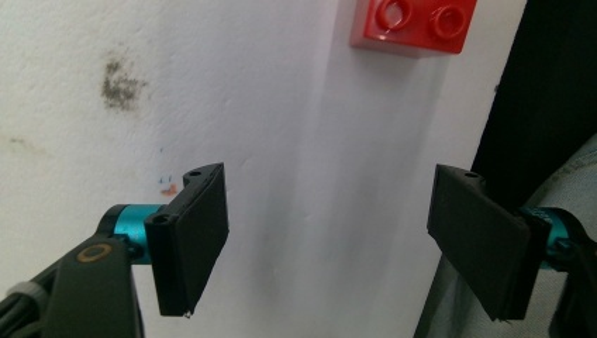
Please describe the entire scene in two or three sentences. Two black gripper jaws with teal fittings stand apart on either side of a white surface that bears a dark smudge and a few small coloured marks. A red toy brick with round studs is partly visible at the top of the view. A dark area and some greyish, fabric-like material appear along the right side.
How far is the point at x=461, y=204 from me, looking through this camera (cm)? 8.7 centimetres
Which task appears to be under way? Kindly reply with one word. Grasping
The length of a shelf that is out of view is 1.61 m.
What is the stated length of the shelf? 1.61 m
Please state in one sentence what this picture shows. The picture shows the two open black jaws of a gripper above a white surface, with a red toy brick near the top edge.
